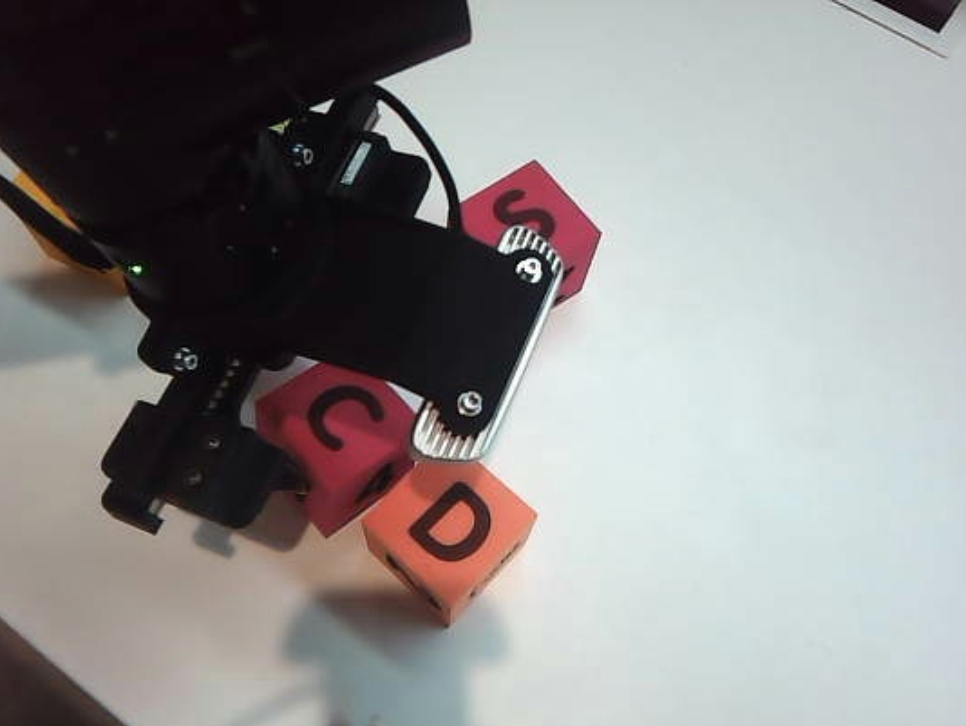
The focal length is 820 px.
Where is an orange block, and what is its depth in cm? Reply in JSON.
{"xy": [449, 525], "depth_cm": 32.5}
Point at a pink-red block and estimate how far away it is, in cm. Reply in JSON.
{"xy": [525, 198], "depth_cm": 38.0}
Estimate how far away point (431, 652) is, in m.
0.357
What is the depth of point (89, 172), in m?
0.189
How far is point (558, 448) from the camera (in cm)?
39.1
